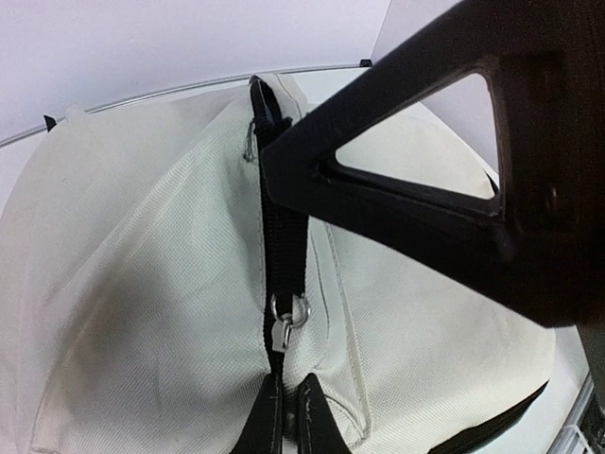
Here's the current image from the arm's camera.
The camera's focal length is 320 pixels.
In this picture, how far from the camera is the spot at (437, 219)? 6.1 centimetres
How far does the camera sit from the spot at (386, 383)? 11.5 centimetres
Work out how far the spot at (58, 346) is from the camera's viewpoint. 10.6 centimetres
